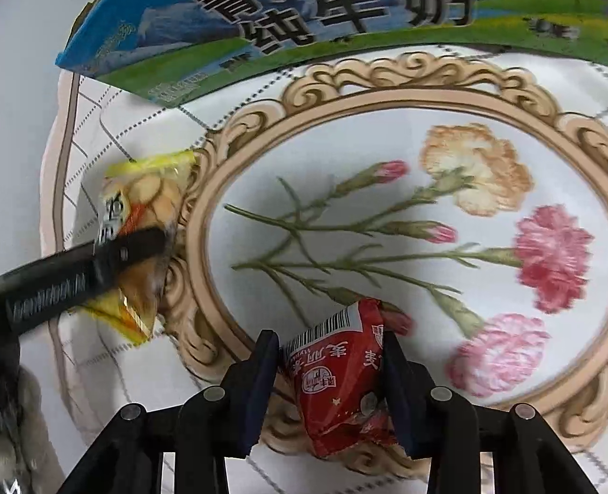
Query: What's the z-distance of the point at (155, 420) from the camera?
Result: 7 cm
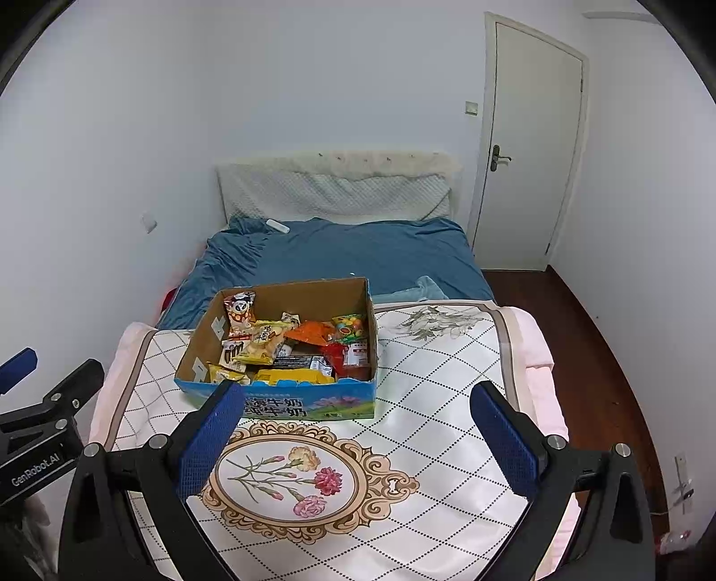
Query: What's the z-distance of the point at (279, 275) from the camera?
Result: 130 cm
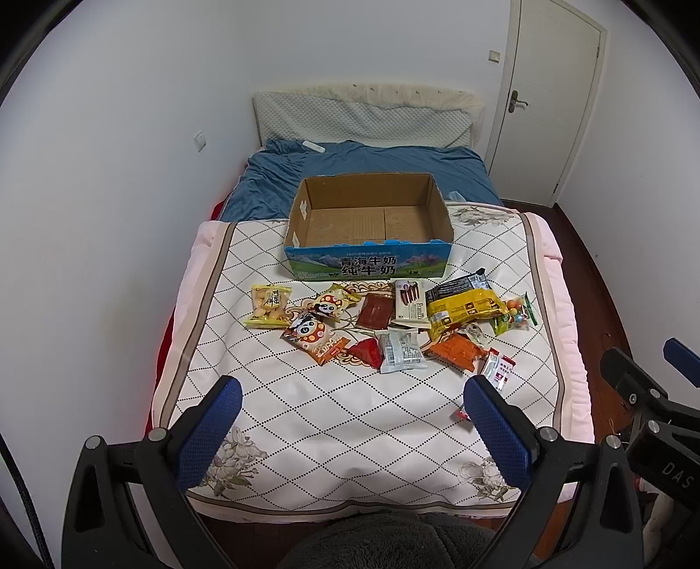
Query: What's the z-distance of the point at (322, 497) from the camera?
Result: 35 cm
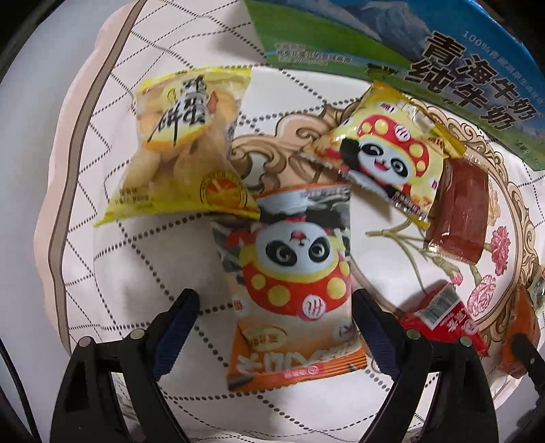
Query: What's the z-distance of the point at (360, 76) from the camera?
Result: 12 cm
